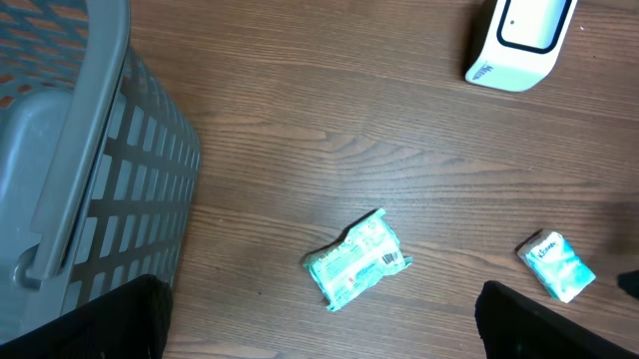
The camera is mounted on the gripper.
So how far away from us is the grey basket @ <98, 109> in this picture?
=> 13.7 cm
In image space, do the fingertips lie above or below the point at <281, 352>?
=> above
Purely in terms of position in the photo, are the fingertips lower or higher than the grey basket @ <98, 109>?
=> lower
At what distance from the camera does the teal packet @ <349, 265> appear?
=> 38.5 cm
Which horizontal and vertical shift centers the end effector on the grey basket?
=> 9.5 cm left and 3.9 cm up
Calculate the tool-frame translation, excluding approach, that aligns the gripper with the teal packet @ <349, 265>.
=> 3.4 cm right and 18.8 cm down
